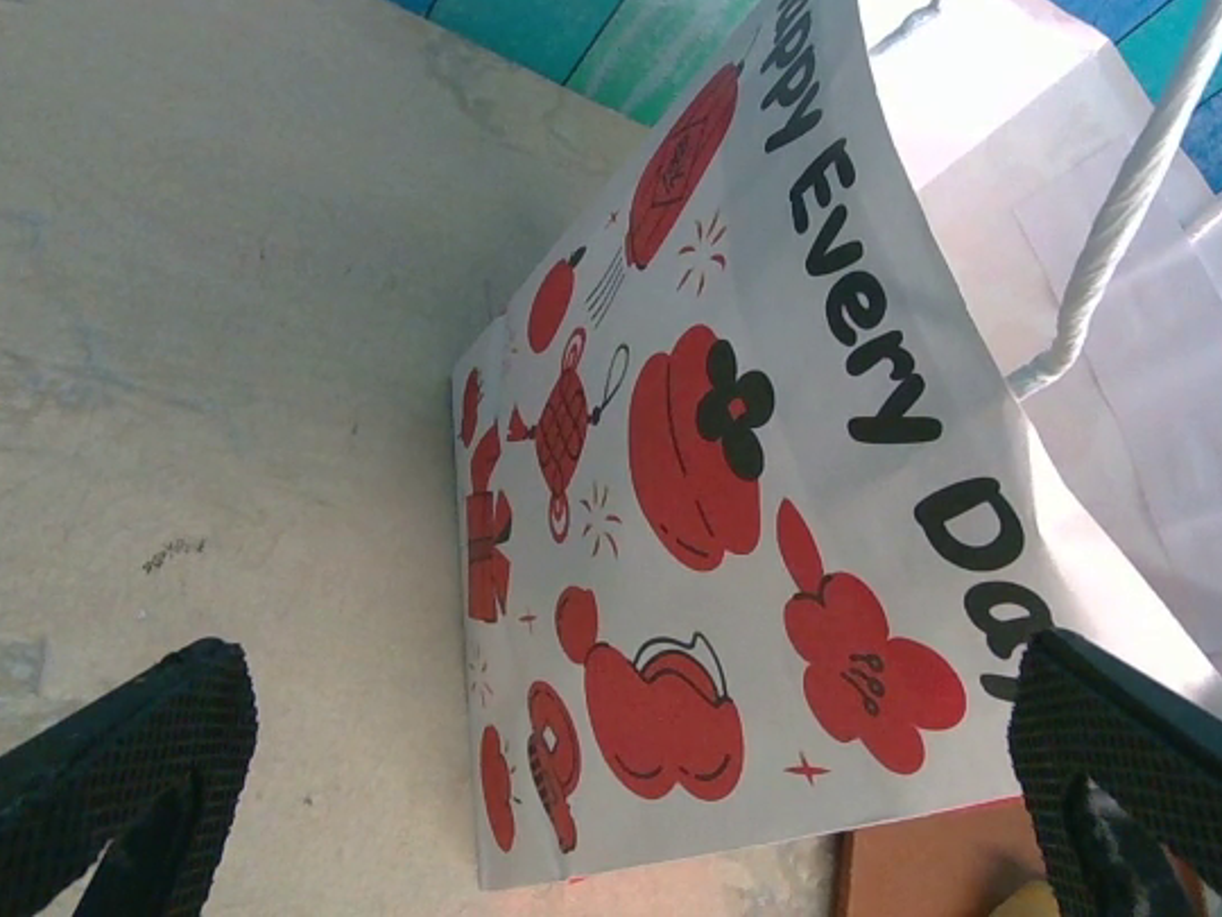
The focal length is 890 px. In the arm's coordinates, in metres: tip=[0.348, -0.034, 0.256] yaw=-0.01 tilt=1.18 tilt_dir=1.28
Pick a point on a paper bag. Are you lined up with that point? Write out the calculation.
Paper bag: at (775, 530)
Going straight down, the gripper lands at: (190, 884)
Offset right in the picture ≈ 0.065 m
Offset up in the picture ≈ 0.053 m
Picture right, in the arm's axes = (cos(yaw), sin(yaw)) = (cos(-0.01), sin(-0.01)) = (1.000, -0.010)
Picture up, in the arm's axes = (-sin(yaw), cos(yaw)) = (0.010, 1.000)
Move = offset right × picture right + offset up × picture up = 0.065 × (1.000, -0.010) + 0.053 × (0.010, 1.000) = (0.066, 0.052) m
Goal = tip + move = (0.348, -0.034) + (0.066, 0.052) = (0.414, 0.018) m
Distance to move = √(0.066² + 0.052²) = 0.084 m
Lined up (within 0.02 m)? 0.084 ≥ 0.02, so no
